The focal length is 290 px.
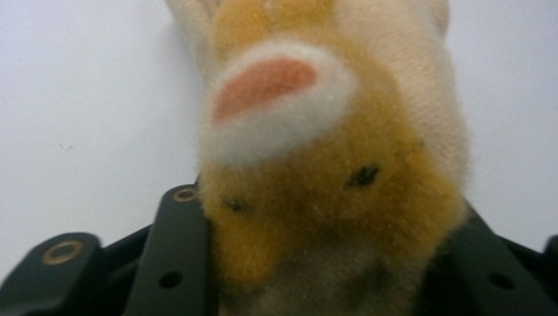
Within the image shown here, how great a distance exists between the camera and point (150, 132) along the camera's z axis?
118 millimetres

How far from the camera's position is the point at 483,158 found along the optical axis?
0.11 m

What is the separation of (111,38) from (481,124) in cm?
16.6

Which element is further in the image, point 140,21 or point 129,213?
point 140,21

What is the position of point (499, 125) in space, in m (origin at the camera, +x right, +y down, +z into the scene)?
(0.091, -0.013, 0.117)

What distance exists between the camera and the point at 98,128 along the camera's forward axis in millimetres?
119

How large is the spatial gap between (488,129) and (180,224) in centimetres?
12.3

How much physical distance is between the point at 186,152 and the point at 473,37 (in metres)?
0.14

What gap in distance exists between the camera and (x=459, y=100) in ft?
0.39

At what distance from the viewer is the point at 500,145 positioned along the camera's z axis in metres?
0.12

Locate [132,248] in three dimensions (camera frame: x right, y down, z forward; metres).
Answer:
(-0.036, 0.022, 0.069)

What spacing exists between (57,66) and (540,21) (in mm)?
219

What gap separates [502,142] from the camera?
115mm

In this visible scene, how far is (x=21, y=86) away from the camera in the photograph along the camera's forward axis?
123mm

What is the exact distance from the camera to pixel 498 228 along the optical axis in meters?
0.11
